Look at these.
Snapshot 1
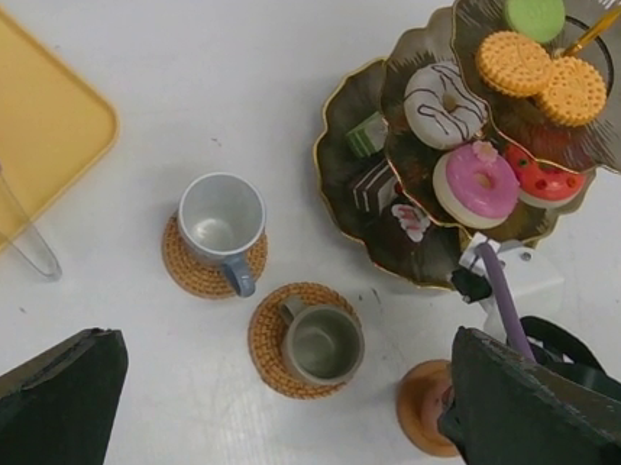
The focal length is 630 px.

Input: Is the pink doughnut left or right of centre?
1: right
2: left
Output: 1
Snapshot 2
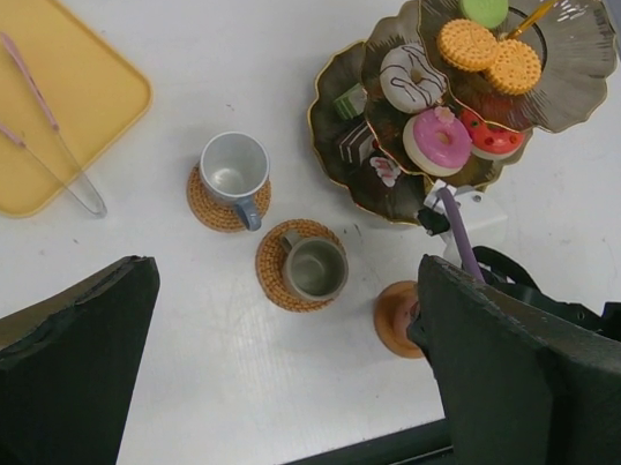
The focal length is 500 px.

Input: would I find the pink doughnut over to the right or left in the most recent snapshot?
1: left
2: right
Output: 2
